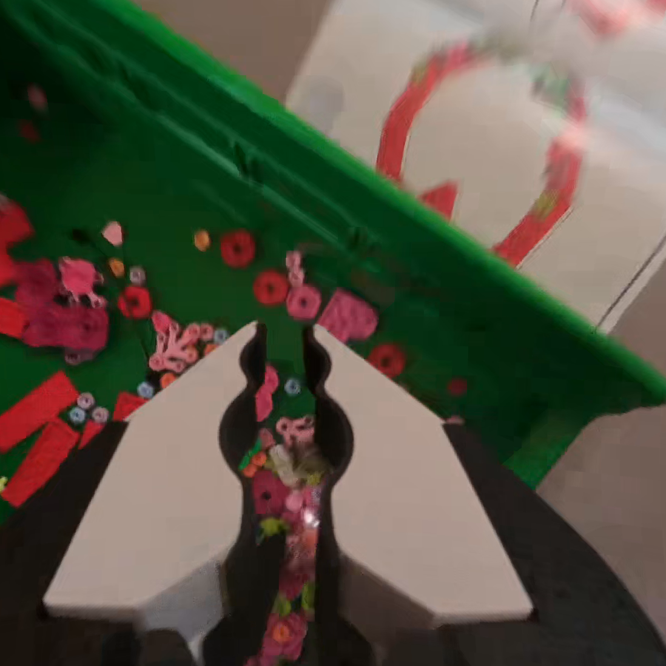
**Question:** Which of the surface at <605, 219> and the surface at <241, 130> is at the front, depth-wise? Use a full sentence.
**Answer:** Between the surface at <605, 219> and the surface at <241, 130>, the one more in the foreground is the surface at <241, 130>.

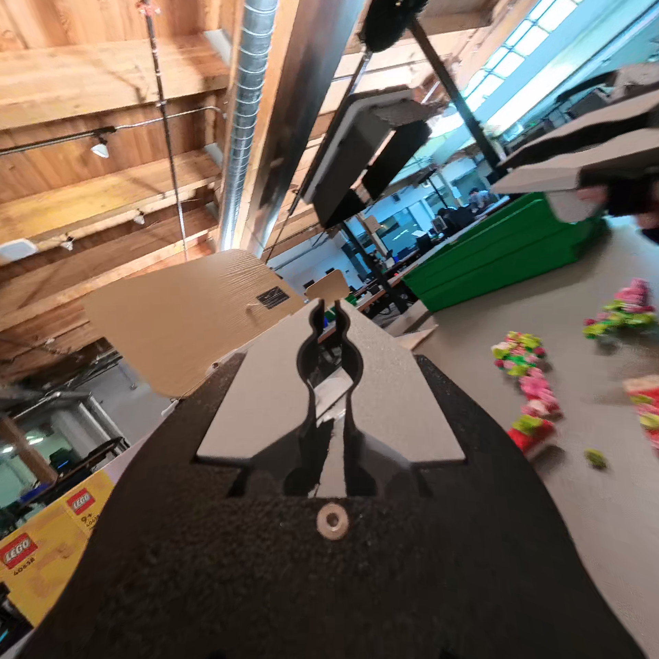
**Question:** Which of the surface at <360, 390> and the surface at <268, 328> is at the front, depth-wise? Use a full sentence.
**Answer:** Between the surface at <360, 390> and the surface at <268, 328>, the one more in the foreground is the surface at <360, 390>.

